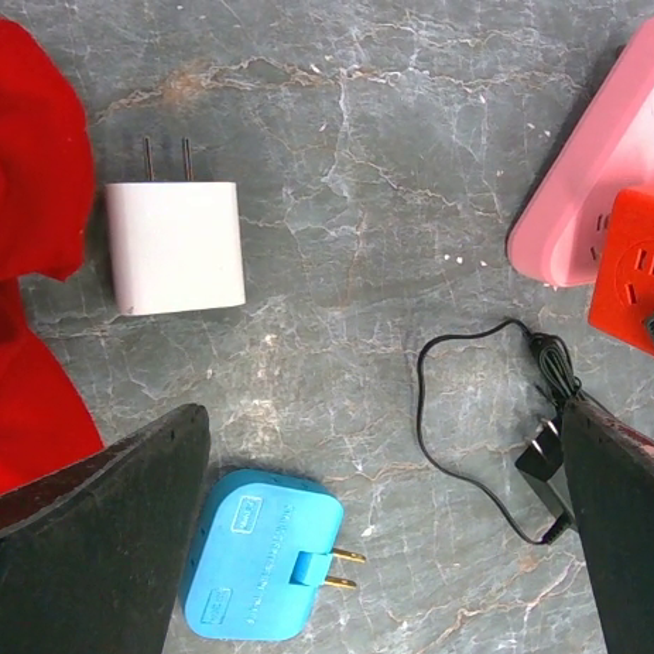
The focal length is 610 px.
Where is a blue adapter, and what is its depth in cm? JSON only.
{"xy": [256, 560], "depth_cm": 24.0}
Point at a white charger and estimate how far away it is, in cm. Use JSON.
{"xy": [175, 245], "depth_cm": 19.7}
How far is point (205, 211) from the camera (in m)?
0.20
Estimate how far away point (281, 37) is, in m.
0.23
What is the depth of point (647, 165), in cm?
27.3
